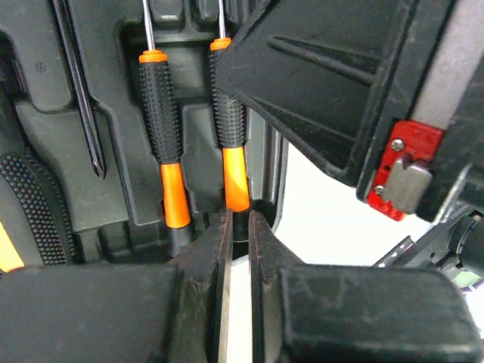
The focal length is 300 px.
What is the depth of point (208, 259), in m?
0.086
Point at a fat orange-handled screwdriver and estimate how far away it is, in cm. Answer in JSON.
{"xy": [155, 77], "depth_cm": 11.2}
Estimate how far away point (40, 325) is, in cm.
3.1
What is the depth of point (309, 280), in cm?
3.6
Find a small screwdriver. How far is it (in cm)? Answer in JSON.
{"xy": [229, 116], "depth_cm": 12.4}
